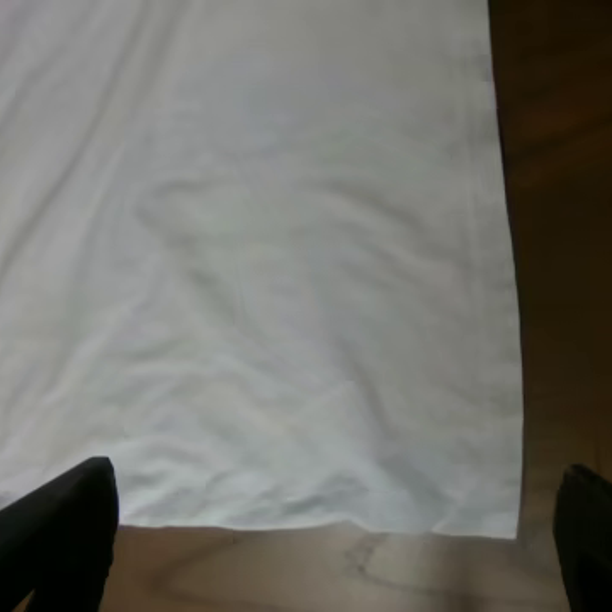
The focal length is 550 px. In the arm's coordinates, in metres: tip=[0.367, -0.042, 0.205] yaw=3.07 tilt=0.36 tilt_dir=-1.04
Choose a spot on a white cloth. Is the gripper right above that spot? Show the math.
White cloth: at (155, 247)
Going straight down, the gripper lands at: (420, 314)
Offset right in the image ≈ -0.160 m
Offset up in the image ≈ 0.035 m
Image right, in the arm's axes = (cos(yaw), sin(yaw)) = (cos(3.07), sin(3.07)) = (-0.997, 0.072)
Image up, in the arm's axes = (-sin(yaw), cos(yaw)) = (-0.072, -0.997)
Move = offset right × image right + offset up × image up = -0.160 × (-0.997, 0.072) + 0.035 × (-0.072, -0.997) = (0.157, -0.046) m
New position = tip + move = (0.367, -0.042) + (0.157, -0.046) = (0.524, -0.088) m
Distance to move = √(0.157² + (-0.046)²) = 0.164 m
Lined up (within 0.02 m)? 0.164 ≥ 0.02, so no
